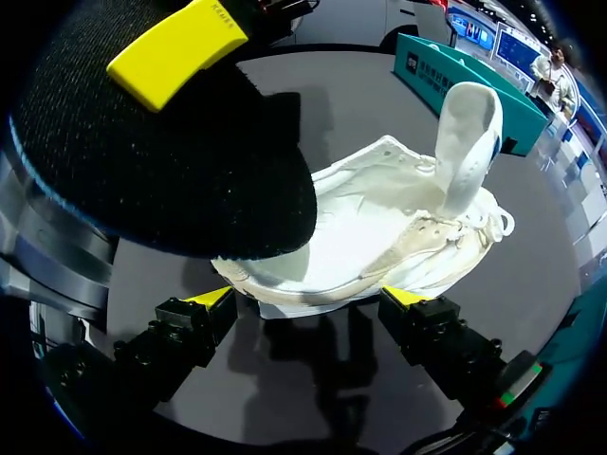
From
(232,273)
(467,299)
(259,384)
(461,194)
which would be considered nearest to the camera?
(461,194)

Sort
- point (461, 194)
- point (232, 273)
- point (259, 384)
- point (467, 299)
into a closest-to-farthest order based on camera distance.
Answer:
point (461, 194), point (232, 273), point (259, 384), point (467, 299)

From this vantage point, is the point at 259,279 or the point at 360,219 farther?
the point at 360,219

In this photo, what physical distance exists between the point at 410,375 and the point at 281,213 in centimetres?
19.3

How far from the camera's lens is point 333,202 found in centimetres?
15.2

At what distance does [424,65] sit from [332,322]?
52.3 cm

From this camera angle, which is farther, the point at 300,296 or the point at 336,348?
the point at 336,348

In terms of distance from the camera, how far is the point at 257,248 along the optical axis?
0.06 metres

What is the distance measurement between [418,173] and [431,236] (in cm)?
5.6

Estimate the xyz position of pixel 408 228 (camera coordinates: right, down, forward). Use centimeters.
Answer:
(4.8, 0.5, 8.7)

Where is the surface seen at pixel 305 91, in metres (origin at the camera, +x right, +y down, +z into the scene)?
(-0.005, -0.279, 0.380)

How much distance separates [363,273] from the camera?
0.10 metres

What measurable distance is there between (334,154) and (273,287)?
21.6 cm

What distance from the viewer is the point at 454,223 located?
9.8 centimetres

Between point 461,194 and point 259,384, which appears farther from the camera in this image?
point 259,384

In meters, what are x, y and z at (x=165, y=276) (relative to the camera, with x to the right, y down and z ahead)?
(-0.175, 0.071, 0.194)

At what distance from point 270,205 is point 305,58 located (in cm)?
72.1

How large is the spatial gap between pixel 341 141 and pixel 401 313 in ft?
0.84

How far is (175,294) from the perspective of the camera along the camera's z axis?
0.601 ft

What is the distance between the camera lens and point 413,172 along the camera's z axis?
0.423ft

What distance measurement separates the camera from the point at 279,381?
5.44 inches

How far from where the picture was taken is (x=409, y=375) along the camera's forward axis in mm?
128

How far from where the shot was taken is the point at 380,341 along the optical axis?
0.15 m
